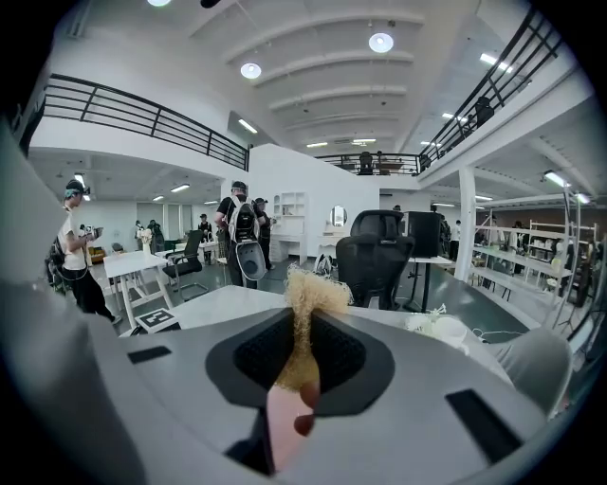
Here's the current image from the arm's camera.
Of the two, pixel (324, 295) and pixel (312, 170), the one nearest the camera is pixel (324, 295).
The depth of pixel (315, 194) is 12 feet.
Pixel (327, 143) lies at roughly 18 feet from the camera.
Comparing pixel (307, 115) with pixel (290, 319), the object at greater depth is pixel (307, 115).
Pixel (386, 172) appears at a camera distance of 14 feet.
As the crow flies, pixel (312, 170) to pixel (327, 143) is 10 feet.
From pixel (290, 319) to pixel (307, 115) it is 21 feet.
